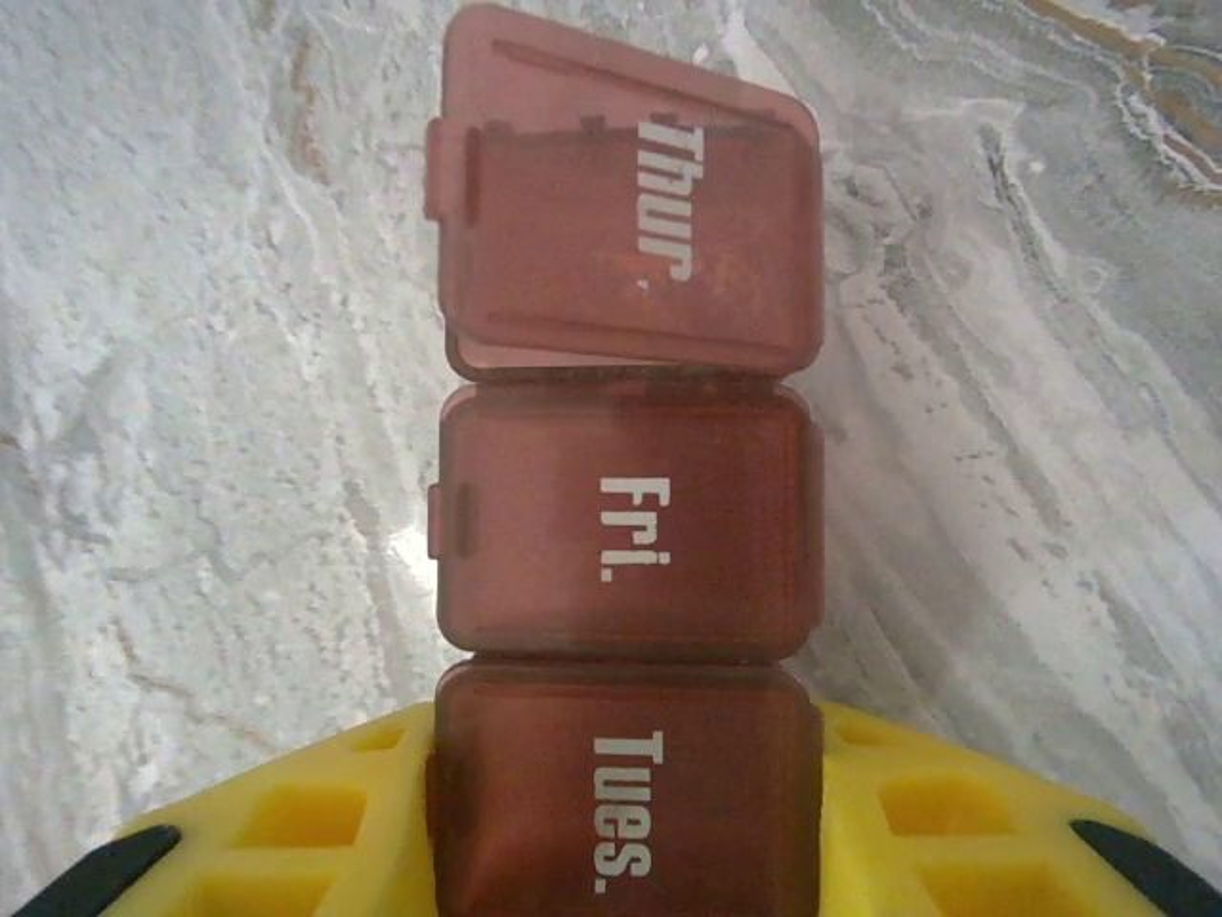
The cap at (625, 195) less wide than 1.8 cm?
1) Yes 2) No
2
How far is the cap at (625, 195) from me, looking through this camera?
1) 33.9 cm 2) 15.9 cm 3) 7.4 cm
3
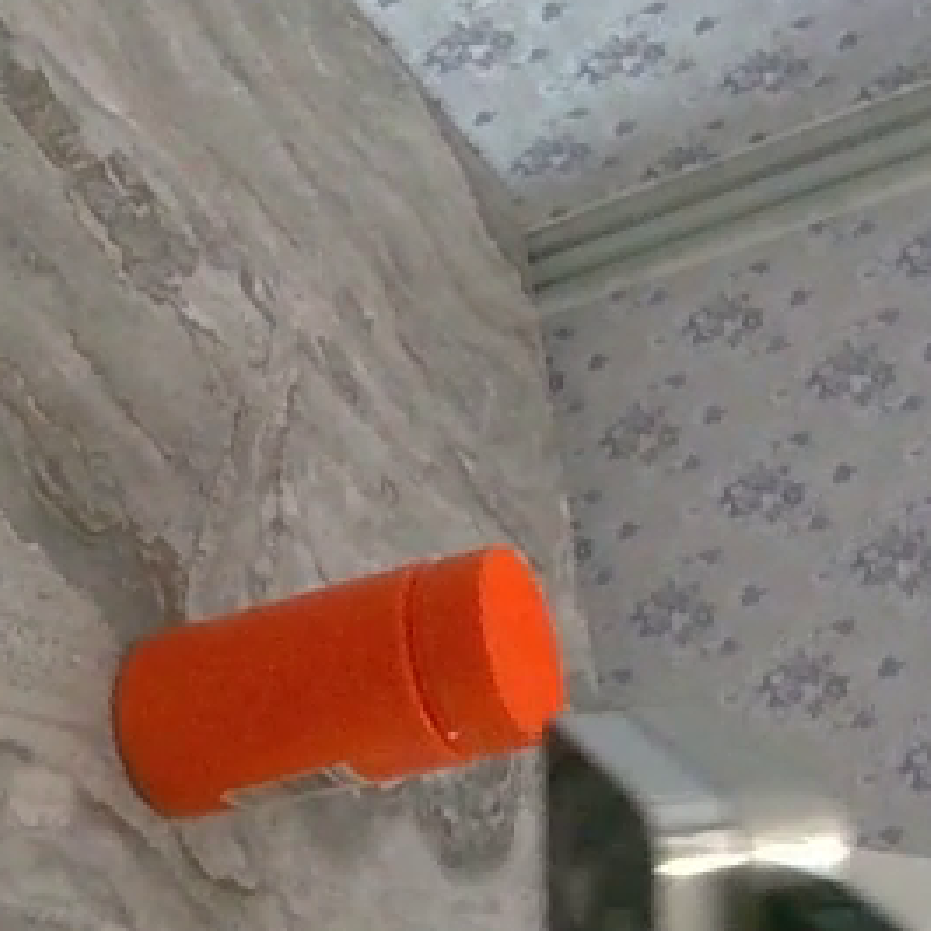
The orange plastic pill bottle less wide than 2.7 cm?
1) No 2) Yes
1
How far is the orange plastic pill bottle from me, looking through this camera?
1) 60.5 cm 2) 32.7 cm
2
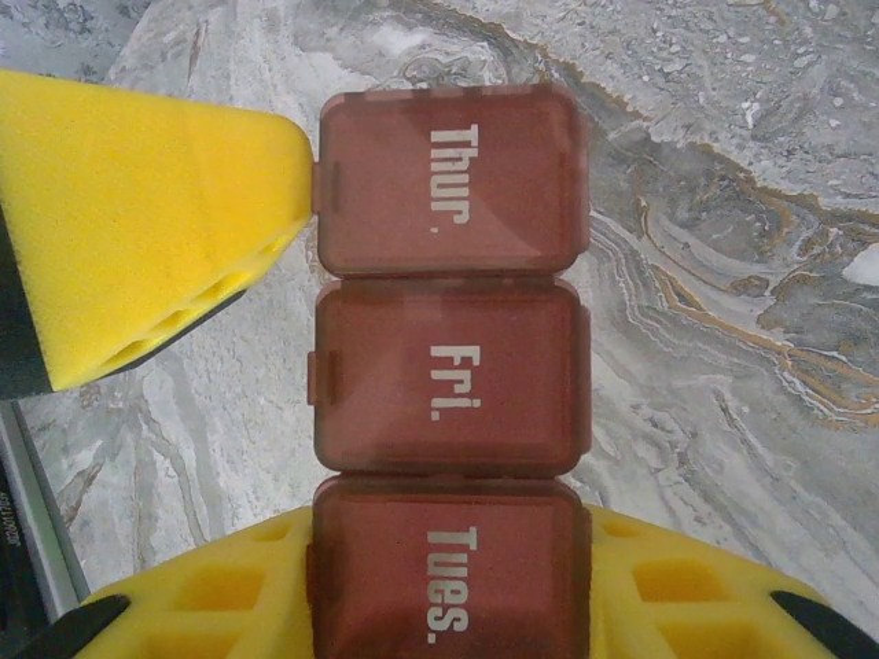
How far is the cap at (462, 179) from me, looking through this camera?
1) 7.7 cm 2) 15.7 cm 3) 11.0 cm
1
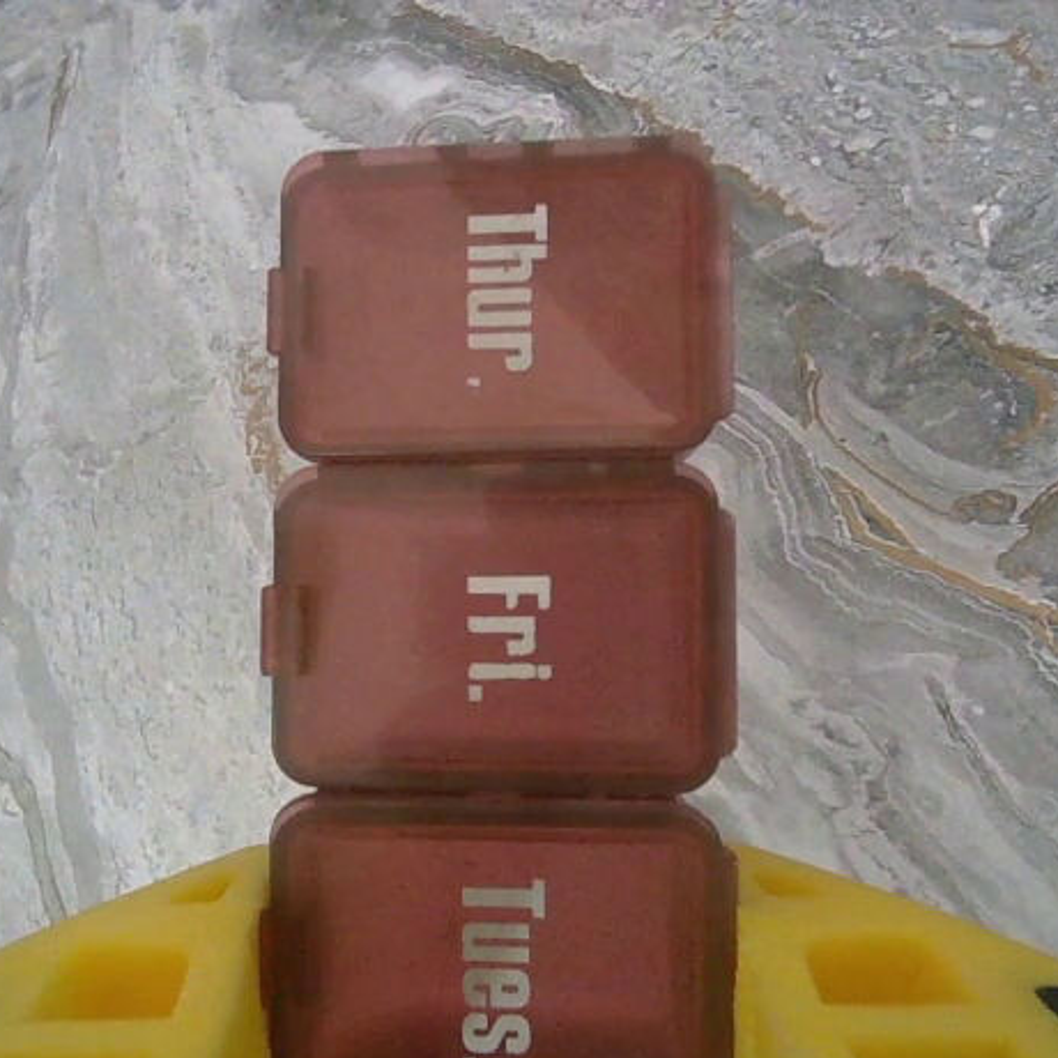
How far is the cap at (479, 300) from me, looking through this camera?
1) 7.7 cm 2) 0.9 cm 3) 3.7 cm 4) 1.8 cm
1
